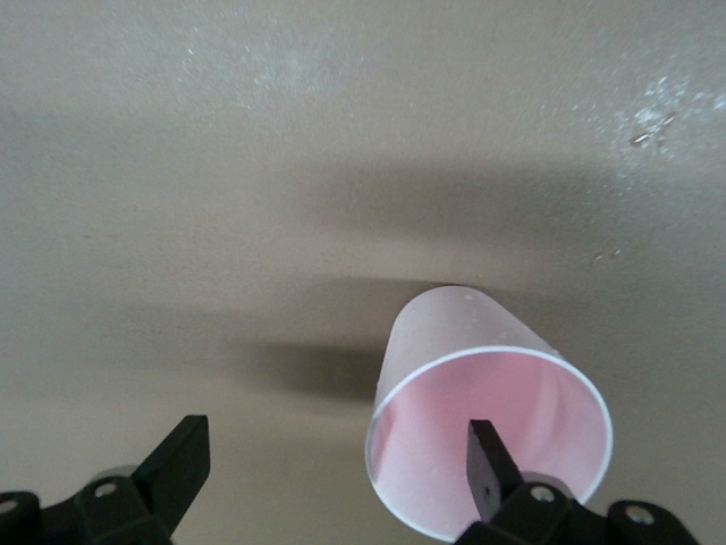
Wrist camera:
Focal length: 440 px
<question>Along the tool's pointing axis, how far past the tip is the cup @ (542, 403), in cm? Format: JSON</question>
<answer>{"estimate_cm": 1.2}</answer>
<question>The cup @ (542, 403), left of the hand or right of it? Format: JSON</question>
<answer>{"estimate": "right"}</answer>
